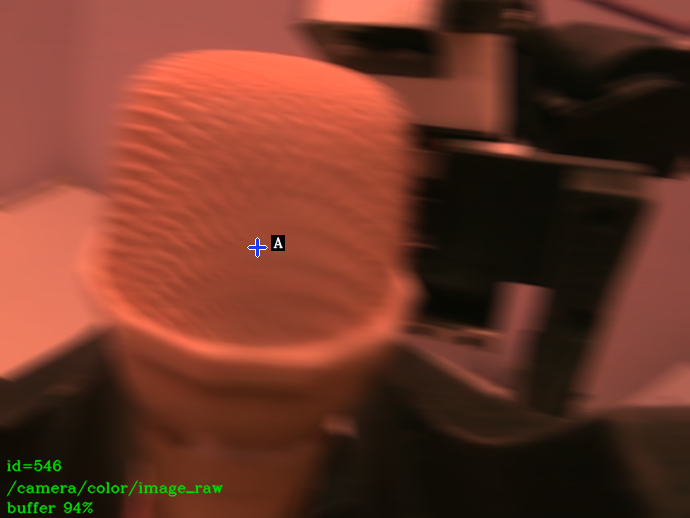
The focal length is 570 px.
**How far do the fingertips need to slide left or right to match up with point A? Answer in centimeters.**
0.4 cm to the right.

